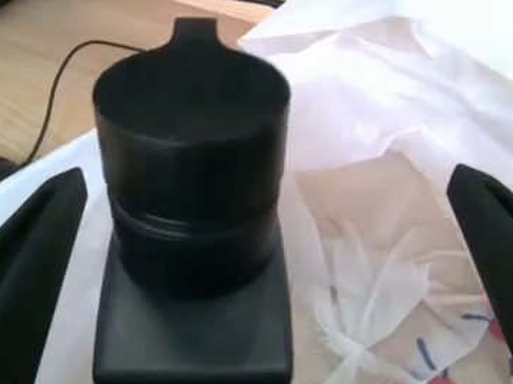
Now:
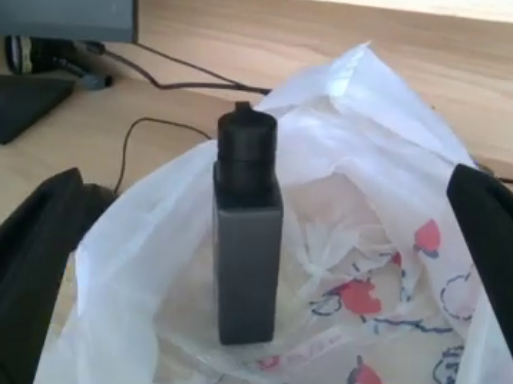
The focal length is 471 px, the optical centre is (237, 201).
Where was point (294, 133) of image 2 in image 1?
[324, 83]
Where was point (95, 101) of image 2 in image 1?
[40, 12]
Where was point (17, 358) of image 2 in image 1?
on the gripper
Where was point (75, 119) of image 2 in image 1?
[3, 37]
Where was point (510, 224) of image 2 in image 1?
on the gripper
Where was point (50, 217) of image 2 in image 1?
on the gripper
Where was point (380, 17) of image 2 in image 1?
out of view
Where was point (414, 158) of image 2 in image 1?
out of view
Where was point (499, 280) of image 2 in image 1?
on the gripper
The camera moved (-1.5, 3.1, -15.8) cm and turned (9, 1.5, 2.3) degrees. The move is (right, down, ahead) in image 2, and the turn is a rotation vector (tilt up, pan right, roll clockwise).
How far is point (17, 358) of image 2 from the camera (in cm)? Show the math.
Same point in image 1: it moves with the camera, so can't triangulate
Depth by eye ~ 8.2 cm
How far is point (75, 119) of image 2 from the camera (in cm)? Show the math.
Same point in image 1: (3, 37)
Lens distortion: small
Corrected for the turn = (3, 37) rotated by (-9, -1.5, -2.3) degrees = (-8, 124)
Disparity in x = -8 - 75 = -83 px
Pixels from centre = -8 - 237 = -245 px
Depth = (focal length * move right - pixels from centre * move ahead) / disparity = (471 * (-1.5) - (-245) * (-15.8)) / (-83) = (-706.5 - 3871) / (-83) = -4577.5 / (-83) = 55.2 cm
